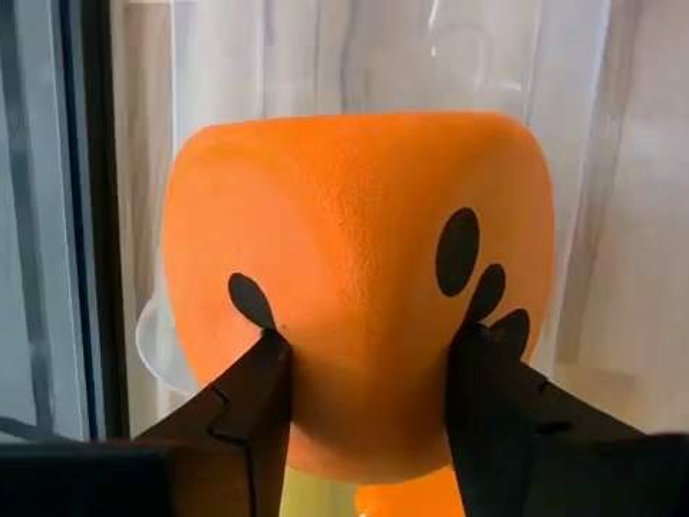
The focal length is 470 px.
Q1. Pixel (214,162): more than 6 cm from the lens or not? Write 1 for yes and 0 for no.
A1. 1

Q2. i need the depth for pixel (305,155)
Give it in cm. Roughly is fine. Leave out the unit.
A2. 9

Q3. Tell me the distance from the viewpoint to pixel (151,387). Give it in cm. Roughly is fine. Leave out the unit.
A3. 27

